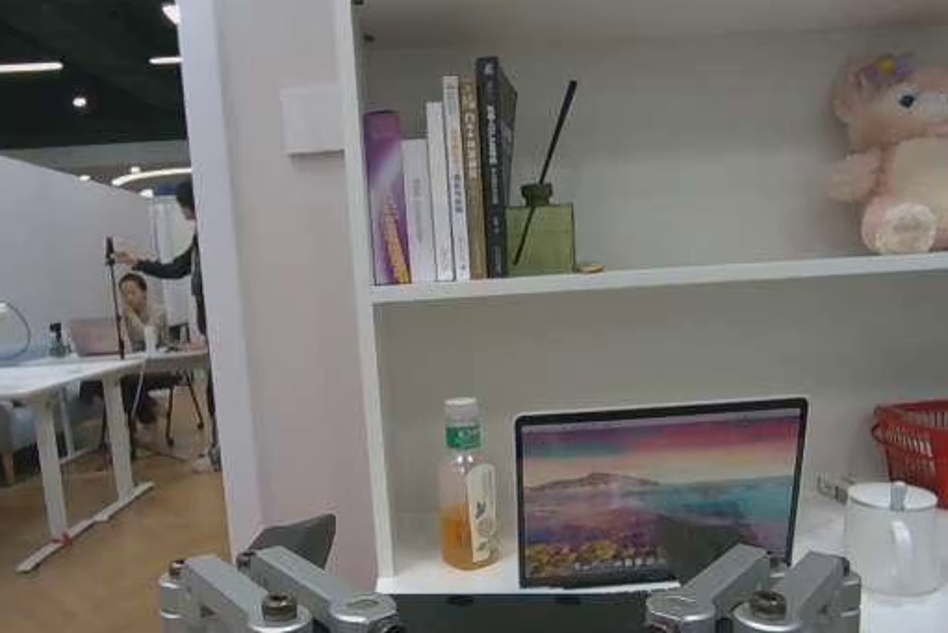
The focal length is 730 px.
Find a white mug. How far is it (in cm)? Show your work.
Pixel: (889, 537)
Edges: (892, 483), (892, 594)
Apparent size = 594 - 483 = 111 px
Real size ≈ 11.3 cm
Depth = focal length * real size / apparent size = 730 * 11.3 / 111 = 74.3 cm
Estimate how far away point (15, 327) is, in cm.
464.5
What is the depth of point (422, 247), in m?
0.874
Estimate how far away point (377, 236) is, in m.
0.873
